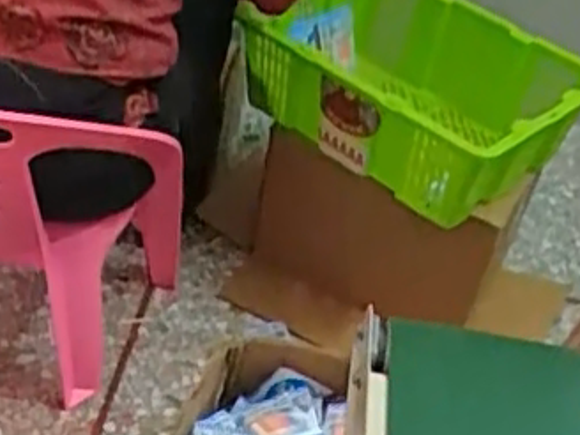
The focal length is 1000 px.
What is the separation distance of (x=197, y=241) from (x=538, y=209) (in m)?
0.730

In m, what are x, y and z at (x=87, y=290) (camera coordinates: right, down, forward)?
(-0.296, 0.107, 1.448)

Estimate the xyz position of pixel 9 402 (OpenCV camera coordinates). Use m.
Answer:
(-0.429, 0.281, 1.490)

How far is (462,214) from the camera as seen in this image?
1530 mm

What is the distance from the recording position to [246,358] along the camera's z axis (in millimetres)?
1112

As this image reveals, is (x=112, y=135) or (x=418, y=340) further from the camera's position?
(x=112, y=135)

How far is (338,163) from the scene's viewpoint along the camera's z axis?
5.344ft

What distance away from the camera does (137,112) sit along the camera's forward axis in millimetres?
1302

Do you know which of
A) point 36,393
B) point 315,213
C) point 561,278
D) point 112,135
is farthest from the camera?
point 561,278

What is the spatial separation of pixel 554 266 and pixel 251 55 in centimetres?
74.0

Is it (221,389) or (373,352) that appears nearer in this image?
(373,352)

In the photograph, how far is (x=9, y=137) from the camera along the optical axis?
1.075 m

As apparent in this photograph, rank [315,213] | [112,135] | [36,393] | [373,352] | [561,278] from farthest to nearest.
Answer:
1. [561,278]
2. [315,213]
3. [36,393]
4. [112,135]
5. [373,352]

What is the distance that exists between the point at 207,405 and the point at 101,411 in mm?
513

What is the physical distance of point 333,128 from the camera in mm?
1573

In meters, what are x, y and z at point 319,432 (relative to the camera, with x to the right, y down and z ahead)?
(0.031, 0.224, 1.035)

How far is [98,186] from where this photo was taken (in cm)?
128.6

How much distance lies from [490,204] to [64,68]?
73.1 cm

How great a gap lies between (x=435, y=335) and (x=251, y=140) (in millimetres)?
1594

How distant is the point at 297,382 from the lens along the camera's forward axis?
3.634 feet

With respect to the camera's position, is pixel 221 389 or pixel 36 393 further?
pixel 36 393

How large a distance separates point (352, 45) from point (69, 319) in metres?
0.755

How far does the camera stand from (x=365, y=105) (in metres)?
1.513
